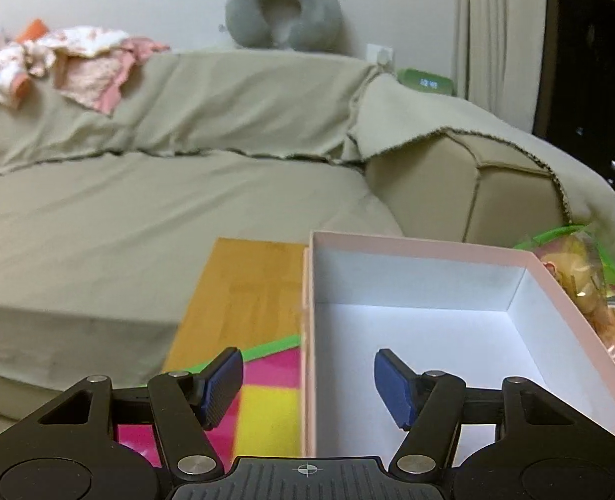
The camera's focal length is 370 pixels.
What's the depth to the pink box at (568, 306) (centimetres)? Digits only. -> 22.1
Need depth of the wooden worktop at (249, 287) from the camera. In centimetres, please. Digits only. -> 33.1
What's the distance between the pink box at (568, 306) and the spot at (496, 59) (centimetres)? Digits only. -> 70.0
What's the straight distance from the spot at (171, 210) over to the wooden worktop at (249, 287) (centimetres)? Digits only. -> 31.6
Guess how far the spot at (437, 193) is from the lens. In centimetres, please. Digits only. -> 47.3
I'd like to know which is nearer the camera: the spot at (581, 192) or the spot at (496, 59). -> spot at (581, 192)
